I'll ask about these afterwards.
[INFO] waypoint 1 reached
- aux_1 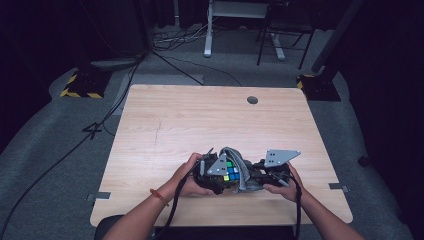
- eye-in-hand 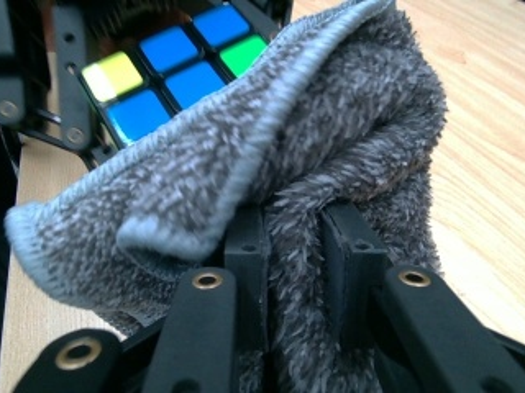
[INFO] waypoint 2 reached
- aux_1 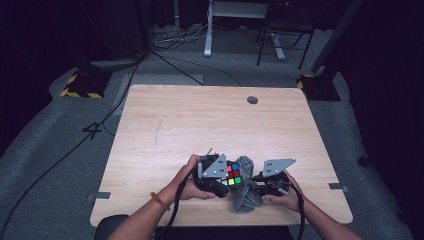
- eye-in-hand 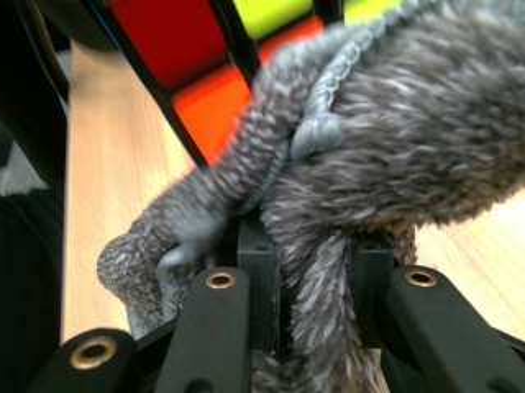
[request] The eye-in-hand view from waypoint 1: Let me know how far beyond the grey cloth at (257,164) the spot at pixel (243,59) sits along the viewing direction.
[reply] Estimated 50 mm.
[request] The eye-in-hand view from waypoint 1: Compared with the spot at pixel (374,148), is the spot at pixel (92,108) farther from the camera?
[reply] yep
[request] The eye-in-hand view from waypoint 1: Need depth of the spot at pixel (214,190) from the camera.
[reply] I'd say 81 mm.
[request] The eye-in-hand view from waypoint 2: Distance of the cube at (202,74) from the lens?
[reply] 99 mm from the camera.
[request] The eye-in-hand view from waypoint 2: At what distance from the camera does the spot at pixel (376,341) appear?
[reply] 76 mm, roughly.
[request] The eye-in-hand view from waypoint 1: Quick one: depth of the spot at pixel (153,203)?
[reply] Around 79 mm.
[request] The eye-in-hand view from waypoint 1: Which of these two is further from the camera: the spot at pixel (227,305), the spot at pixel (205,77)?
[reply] The spot at pixel (205,77) is further away.
